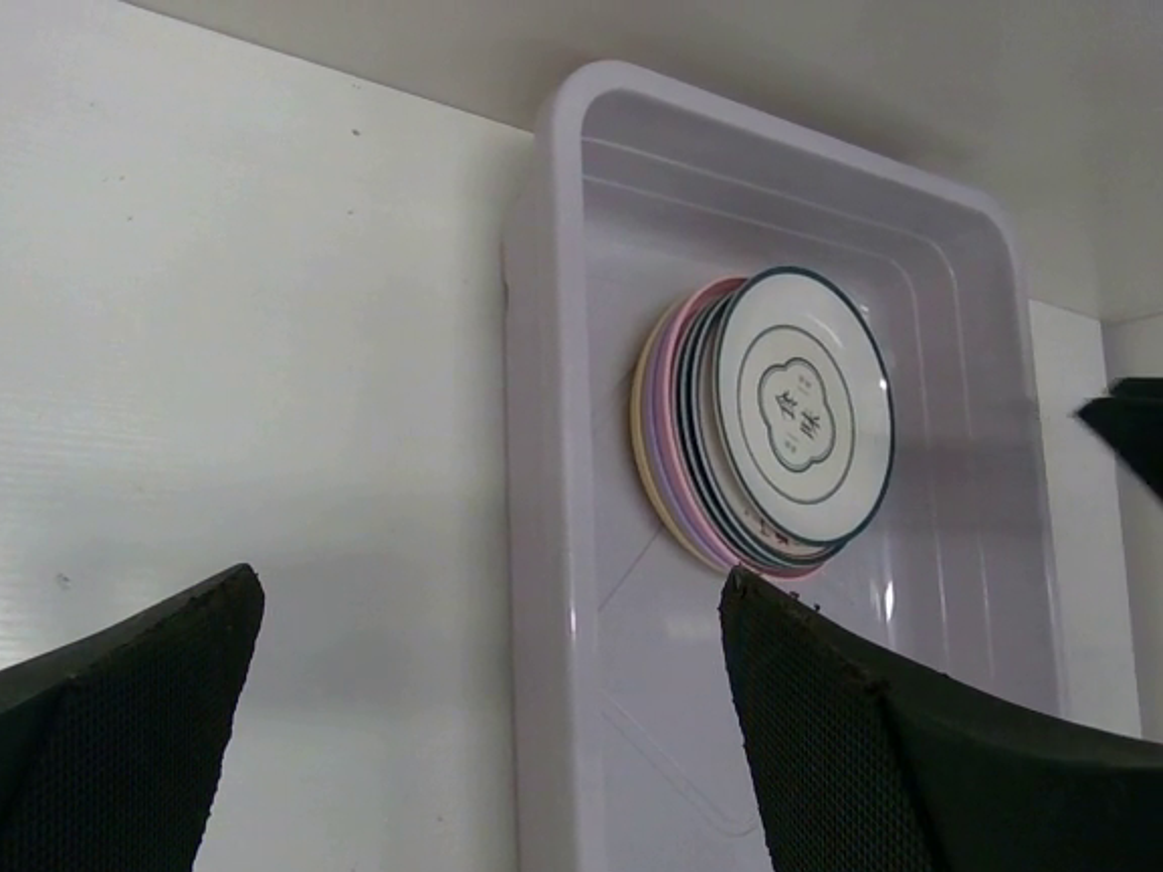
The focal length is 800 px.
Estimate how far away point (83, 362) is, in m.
0.352
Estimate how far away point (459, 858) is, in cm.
41.4
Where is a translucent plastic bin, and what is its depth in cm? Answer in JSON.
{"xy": [667, 186], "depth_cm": 47.2}
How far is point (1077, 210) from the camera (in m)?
0.597
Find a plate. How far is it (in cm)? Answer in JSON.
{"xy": [802, 388], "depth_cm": 53.0}
